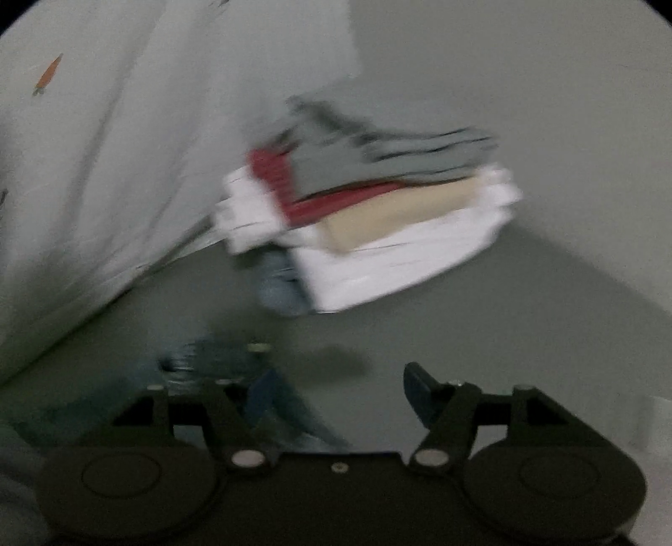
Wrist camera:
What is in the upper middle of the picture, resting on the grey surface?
a stack of folded clothes

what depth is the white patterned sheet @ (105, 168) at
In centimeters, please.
Close to 30.3 cm.

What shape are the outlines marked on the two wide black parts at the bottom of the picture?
oval

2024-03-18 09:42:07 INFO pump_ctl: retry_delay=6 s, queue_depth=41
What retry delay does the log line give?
6 s

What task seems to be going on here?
The gripper seems to be handling or folding laundry.

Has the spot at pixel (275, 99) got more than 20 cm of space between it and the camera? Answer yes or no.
Yes

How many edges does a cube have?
12

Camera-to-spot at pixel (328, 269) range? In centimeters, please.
It's 30.4 cm away.

